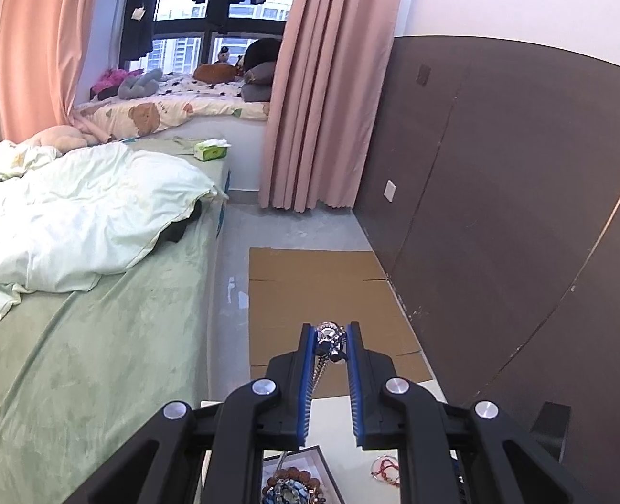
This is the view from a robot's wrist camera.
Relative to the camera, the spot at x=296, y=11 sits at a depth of 109.2 centimetres.
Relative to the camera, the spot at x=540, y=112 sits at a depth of 54.8 centimetres.
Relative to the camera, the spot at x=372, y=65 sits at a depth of 133.0 centimetres.
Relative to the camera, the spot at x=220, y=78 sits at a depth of 183.2 centimetres.
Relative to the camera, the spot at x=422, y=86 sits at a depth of 111.7 centimetres.
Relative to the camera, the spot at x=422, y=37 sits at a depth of 105.8 centimetres.
